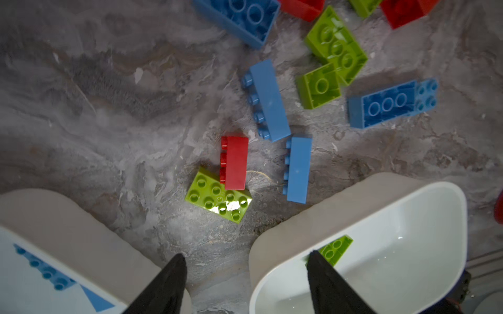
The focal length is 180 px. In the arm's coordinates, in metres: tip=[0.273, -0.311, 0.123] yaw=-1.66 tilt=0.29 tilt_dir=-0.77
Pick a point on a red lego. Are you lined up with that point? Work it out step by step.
Red lego: pixel (234, 144)
Where the gripper would land: (227, 193)
Error right in the image ≈ 0.006 m
Error up in the image ≈ 0.048 m
Image right, in the arm's axes = (cos(yaw), sin(yaw)) = (cos(-1.66), sin(-1.66)) = (-0.089, -0.996)
Image up, in the arm's axes = (-sin(yaw), cos(yaw)) = (0.996, -0.089)
Move = error right × image right + error up × image up = 0.006 × (-0.089, -0.996) + 0.048 × (0.996, -0.089) = (0.047, -0.010) m
Goal = tip + move = (0.273, -0.311) + (0.047, -0.010) = (0.320, -0.321) m
Distance to move = √(0.047² + (-0.010)²) = 0.048 m
Lined up (within 0.02 m)? 0.048 ≥ 0.02, so no
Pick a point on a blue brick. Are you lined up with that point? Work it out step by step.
Blue brick: pixel (259, 80)
Where the gripper would land: (227, 193)
Error right in the image ≈ 0.027 m
Error up in the image ≈ 0.099 m
Image right, in the arm's axes = (cos(yaw), sin(yaw)) = (cos(-1.66), sin(-1.66)) = (-0.089, -0.996)
Image up, in the arm's axes = (-sin(yaw), cos(yaw)) = (0.996, -0.089)
Move = error right × image right + error up × image up = 0.027 × (-0.089, -0.996) + 0.099 × (0.996, -0.089) = (0.096, -0.036) m
Goal = tip + move = (0.273, -0.311) + (0.096, -0.036) = (0.369, -0.347) m
Distance to move = √(0.096² + (-0.036)²) = 0.103 m
Lined up (within 0.02 m)? 0.103 ≥ 0.02, so no
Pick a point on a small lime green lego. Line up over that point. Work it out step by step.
Small lime green lego: pixel (318, 89)
Where the gripper would land: (227, 193)
Error right in the image ≈ 0.093 m
Error up in the image ≈ 0.095 m
Image right, in the arm's axes = (cos(yaw), sin(yaw)) = (cos(-1.66), sin(-1.66)) = (-0.089, -0.996)
Image up, in the arm's axes = (-sin(yaw), cos(yaw)) = (0.996, -0.089)
Move = error right × image right + error up × image up = 0.093 × (-0.089, -0.996) + 0.095 × (0.996, -0.089) = (0.086, -0.101) m
Goal = tip + move = (0.273, -0.311) + (0.086, -0.101) = (0.359, -0.412) m
Distance to move = √(0.086² + (-0.101)²) = 0.133 m
Lined up to begin with (within 0.02 m)? 0.133 ≥ 0.02, so no
